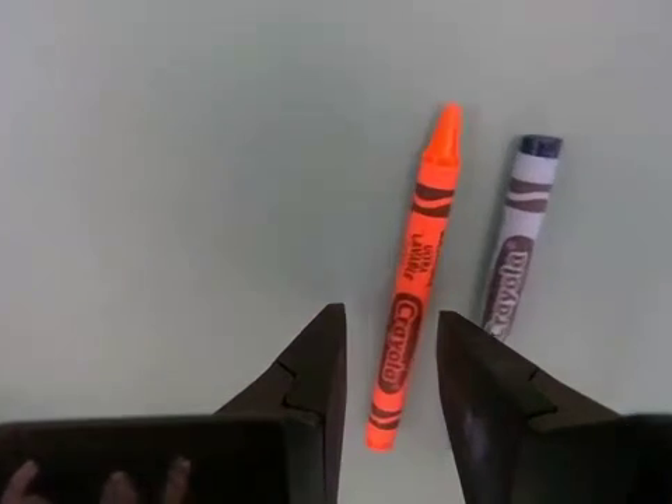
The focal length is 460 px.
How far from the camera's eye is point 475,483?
0.252ft

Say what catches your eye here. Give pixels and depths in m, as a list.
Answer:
- blue-grey crayon (513, 259): 0.103 m
- orange crayon (419, 252): 0.106 m

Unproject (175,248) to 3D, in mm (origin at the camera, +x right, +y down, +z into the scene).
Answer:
(-41, -1, 118)

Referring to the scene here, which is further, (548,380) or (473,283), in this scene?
(473,283)

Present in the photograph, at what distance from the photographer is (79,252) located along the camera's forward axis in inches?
4.76

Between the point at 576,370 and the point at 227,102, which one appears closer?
the point at 227,102

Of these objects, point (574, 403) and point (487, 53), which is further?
point (487, 53)

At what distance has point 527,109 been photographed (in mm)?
99

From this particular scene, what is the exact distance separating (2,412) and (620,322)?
0.184m

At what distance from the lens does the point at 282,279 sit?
120 mm

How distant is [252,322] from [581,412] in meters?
0.087

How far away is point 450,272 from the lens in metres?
0.115

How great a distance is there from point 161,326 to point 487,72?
0.346 ft

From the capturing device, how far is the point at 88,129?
10.8 cm

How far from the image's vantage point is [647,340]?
11.9 centimetres

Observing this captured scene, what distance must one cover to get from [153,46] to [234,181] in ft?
0.108

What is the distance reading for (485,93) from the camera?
9.9 cm

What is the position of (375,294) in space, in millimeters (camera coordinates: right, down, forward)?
(11, 11, 119)
